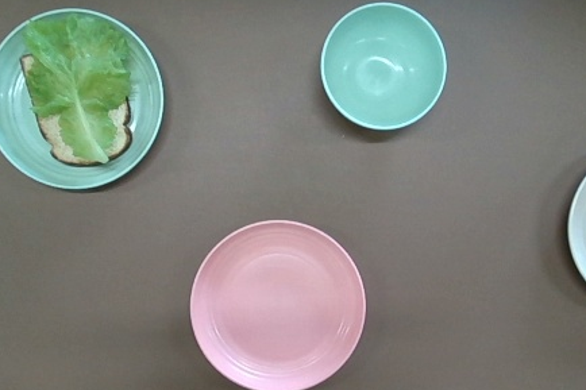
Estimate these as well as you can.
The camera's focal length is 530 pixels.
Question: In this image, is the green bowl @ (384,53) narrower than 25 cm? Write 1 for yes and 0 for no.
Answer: 1

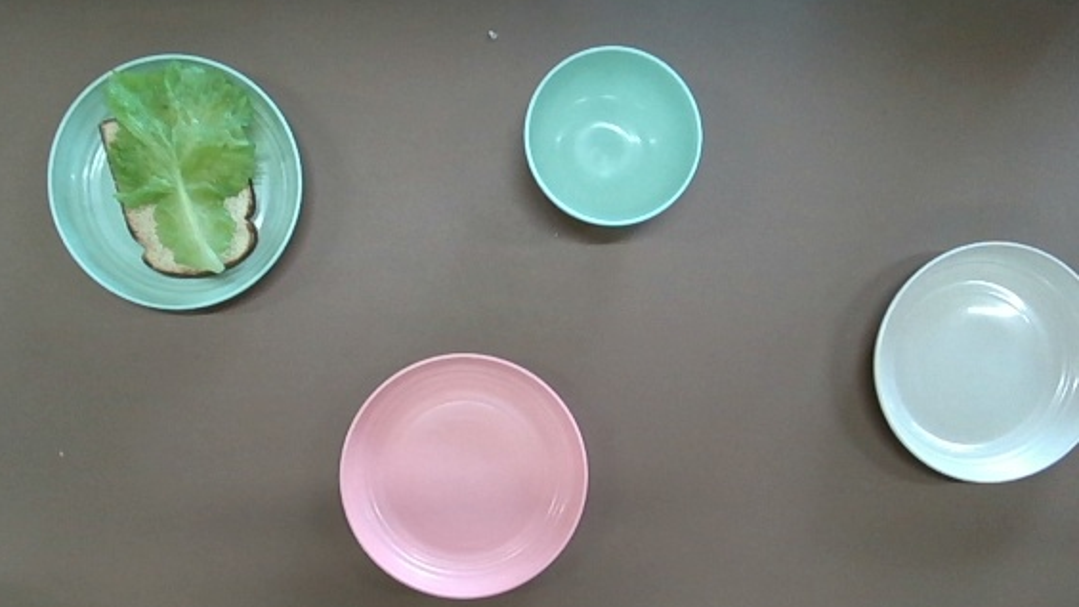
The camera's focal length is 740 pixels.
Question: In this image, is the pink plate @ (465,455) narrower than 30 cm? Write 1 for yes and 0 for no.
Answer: 1

